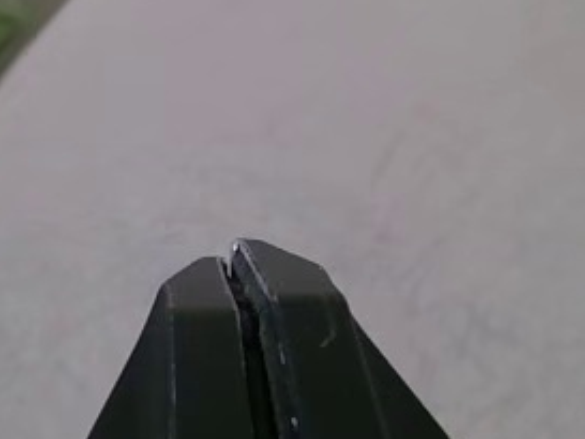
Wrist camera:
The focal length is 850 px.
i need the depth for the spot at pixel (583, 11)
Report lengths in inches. 8.7 in.
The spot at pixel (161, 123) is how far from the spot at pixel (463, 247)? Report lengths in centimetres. 13.9 cm.
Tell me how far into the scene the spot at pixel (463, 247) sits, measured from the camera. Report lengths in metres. 0.188 m.
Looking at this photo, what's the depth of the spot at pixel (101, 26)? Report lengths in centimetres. 38.2 cm.
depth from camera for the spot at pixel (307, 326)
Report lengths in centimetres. 7.6 cm.
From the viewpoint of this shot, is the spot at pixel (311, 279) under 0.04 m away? No.
